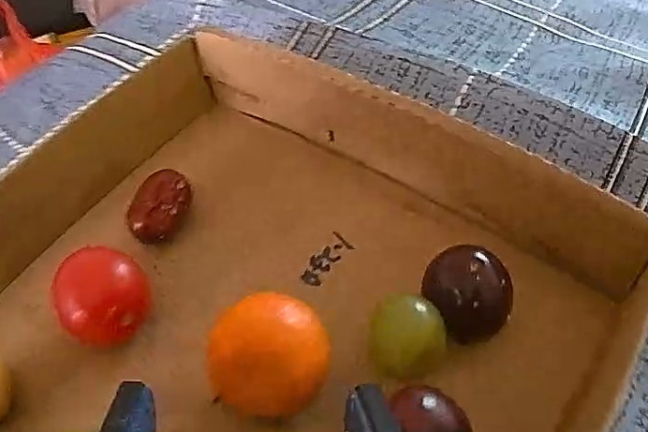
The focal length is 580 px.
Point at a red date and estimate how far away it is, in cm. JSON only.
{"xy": [161, 204], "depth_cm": 20.7}
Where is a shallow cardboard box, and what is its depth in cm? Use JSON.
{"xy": [638, 250], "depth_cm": 14.5}
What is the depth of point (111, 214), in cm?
23.1
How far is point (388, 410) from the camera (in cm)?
10.6
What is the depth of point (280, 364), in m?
0.146
